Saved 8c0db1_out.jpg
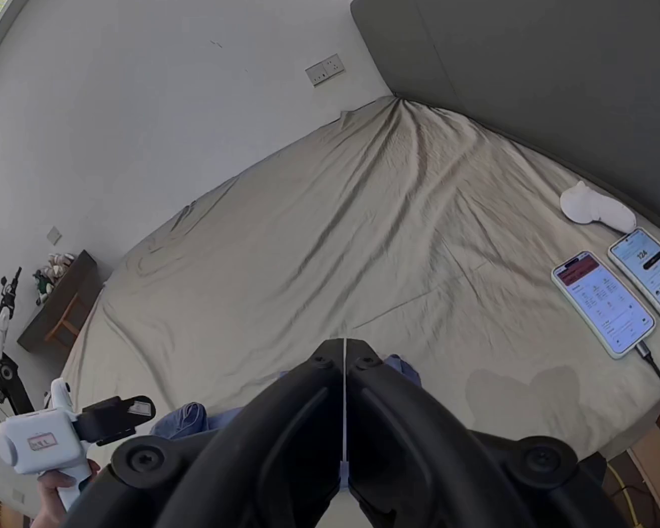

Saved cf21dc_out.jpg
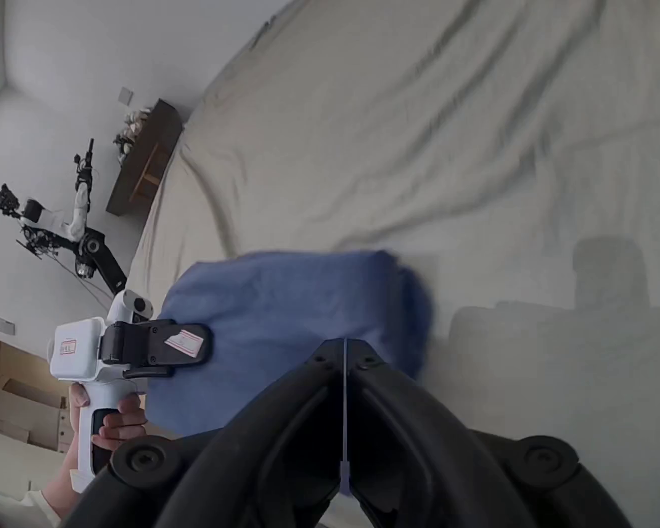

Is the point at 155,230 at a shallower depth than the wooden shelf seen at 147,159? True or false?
True
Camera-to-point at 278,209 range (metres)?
0.378
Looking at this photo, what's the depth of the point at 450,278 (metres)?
0.196
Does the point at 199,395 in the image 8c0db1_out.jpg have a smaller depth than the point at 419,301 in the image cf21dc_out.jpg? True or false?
False
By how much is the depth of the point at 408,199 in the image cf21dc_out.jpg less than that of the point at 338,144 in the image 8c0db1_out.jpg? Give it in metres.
0.762
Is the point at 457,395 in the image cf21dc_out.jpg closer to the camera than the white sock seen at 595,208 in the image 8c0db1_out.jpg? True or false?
True
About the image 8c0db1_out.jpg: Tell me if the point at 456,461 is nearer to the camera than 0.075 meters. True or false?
True
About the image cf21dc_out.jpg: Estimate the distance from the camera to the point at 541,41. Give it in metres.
0.164
